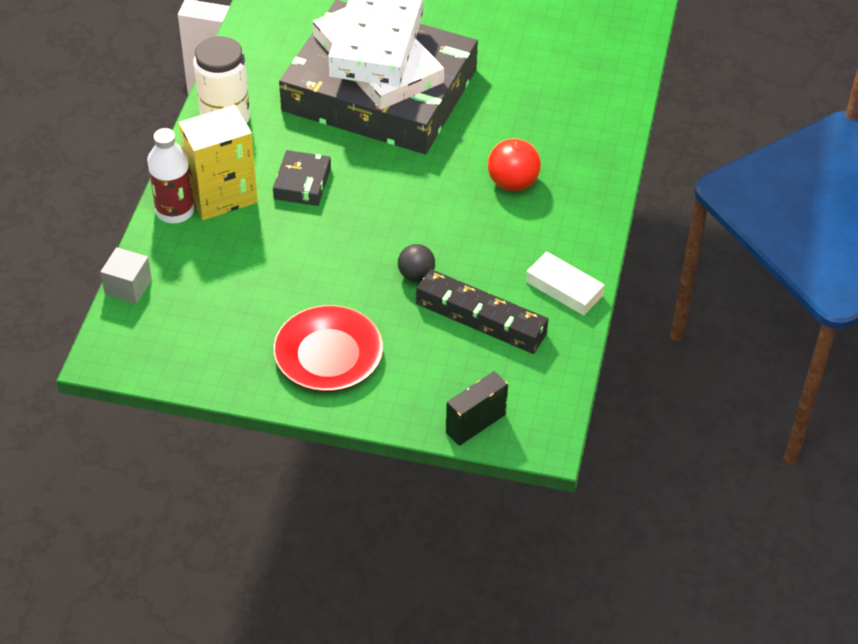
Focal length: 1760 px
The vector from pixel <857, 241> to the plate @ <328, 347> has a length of one hundred twenty-seven centimetres.
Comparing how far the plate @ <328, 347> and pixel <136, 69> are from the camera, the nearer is the plate @ <328, 347>.
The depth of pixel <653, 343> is three hundred seventy-nine centimetres.
